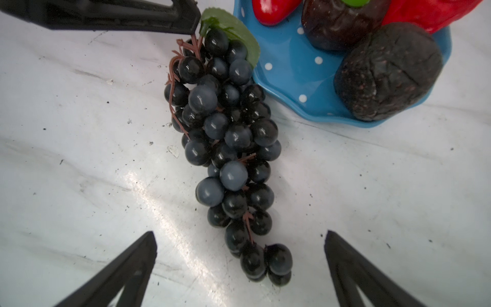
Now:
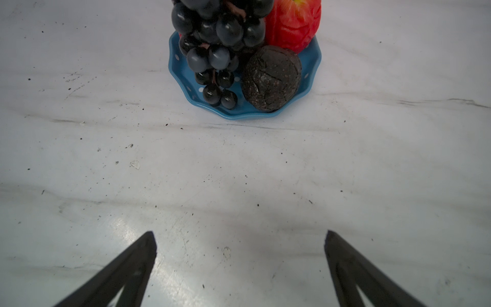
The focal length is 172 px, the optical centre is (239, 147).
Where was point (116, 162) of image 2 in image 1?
[151, 142]
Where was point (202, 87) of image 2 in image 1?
[270, 62]
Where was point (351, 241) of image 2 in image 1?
[432, 306]
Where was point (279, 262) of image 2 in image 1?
out of view
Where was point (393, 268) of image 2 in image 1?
out of view
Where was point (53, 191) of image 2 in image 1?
[73, 163]
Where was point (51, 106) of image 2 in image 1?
[71, 50]
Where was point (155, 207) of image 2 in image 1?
[194, 211]
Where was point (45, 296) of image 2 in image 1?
[63, 286]
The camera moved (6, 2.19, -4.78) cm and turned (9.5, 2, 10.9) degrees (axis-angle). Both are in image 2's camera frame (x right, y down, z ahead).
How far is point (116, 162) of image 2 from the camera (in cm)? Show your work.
Same point in image 1: (151, 142)
Lens distortion: small
With the camera's turn undone = (151, 142) rotated by (-9.5, -2, -10.9) degrees = (145, 189)
Shift in x = 145 - 116 = 29 px
Pixels from centre = 145 - 239 = -94 px
Depth = (focal length × move right - pixels from centre × move ahead) / shift = (172 × 6 - (-94) × (-4.78)) / 29 = (1032 - 449.32) / 29 = 582.68 / 29 = 20.1 cm
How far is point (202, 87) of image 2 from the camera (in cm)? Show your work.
Same point in image 1: (270, 62)
Lens distortion: small, but non-square pixels can throw off triangulation
Depth ≈ 22.1 cm
